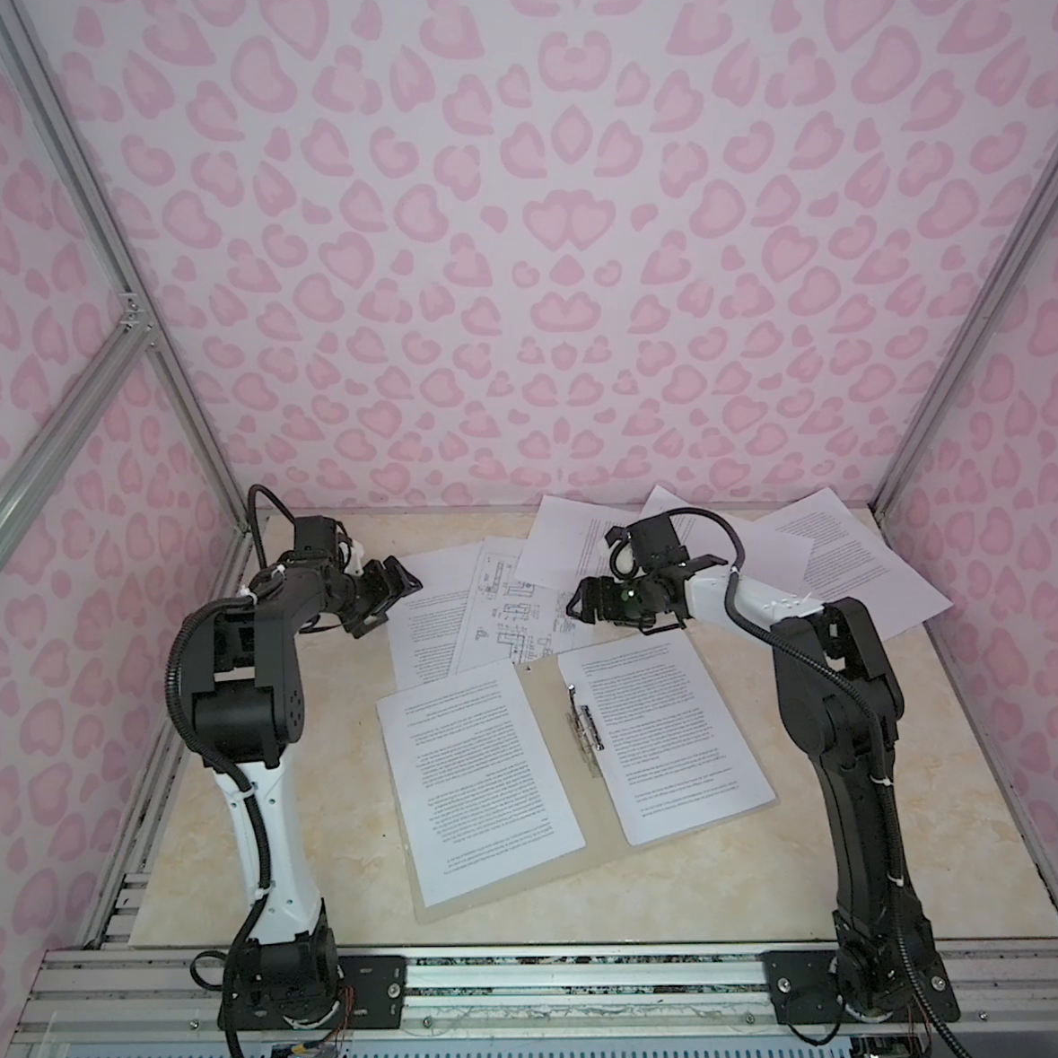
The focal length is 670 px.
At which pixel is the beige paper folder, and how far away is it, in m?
(572, 752), 0.931 m
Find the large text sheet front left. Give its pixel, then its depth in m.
(483, 803), 0.887 m
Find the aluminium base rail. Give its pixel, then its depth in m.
(536, 1005), 0.744 m
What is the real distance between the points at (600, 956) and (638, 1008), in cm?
6.4
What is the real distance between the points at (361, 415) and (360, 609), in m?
0.360
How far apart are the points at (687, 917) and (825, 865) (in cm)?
19.1
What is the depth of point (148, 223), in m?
0.876
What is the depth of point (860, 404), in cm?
110.4
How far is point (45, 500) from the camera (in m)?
0.738
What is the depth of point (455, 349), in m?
1.025
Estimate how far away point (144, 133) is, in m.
0.803
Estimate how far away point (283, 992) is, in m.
0.686
